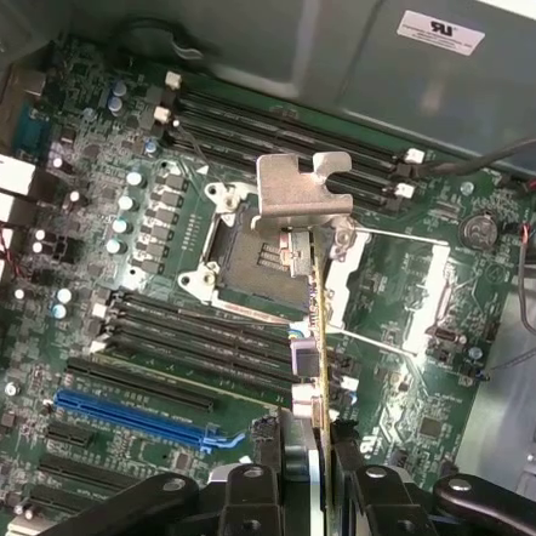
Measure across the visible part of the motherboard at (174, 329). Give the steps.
Physical span ≈ 29.0 cm
Opposite edges: (2, 286), (470, 403)
Apparent span = √((470 − 2)² + (403 − 286)²) = 482 px
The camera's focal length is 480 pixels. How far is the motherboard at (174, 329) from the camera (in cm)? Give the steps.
Distance = focal length × physical span / apparent span = 480 × 29.0 / 482 = 28.9 cm
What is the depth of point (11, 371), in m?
0.29
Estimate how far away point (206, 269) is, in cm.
28.1
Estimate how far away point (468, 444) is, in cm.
30.8
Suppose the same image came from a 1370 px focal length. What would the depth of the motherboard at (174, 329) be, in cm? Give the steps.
Distance = focal length × physical span / apparent span = 1370 × 29.0 / 482 = 82.4 cm
